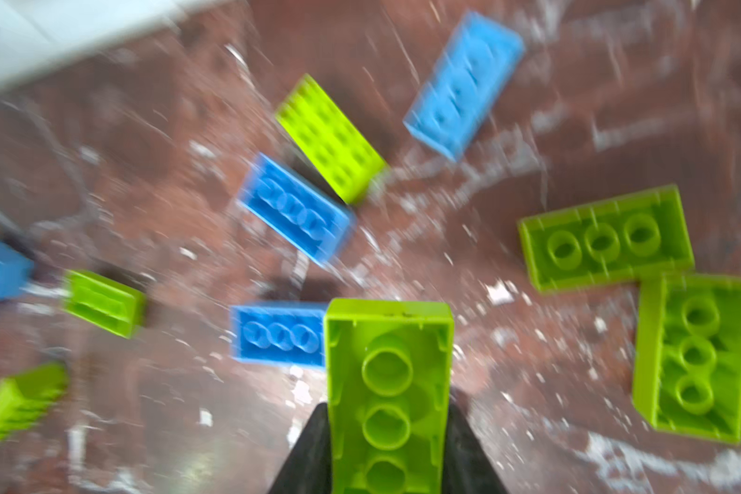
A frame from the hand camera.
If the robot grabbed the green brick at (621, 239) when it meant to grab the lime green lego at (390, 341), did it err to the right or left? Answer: right
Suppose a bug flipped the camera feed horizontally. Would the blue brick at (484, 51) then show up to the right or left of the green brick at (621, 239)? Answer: right
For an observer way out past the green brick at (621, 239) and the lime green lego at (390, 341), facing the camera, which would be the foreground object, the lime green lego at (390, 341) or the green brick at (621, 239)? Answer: the green brick
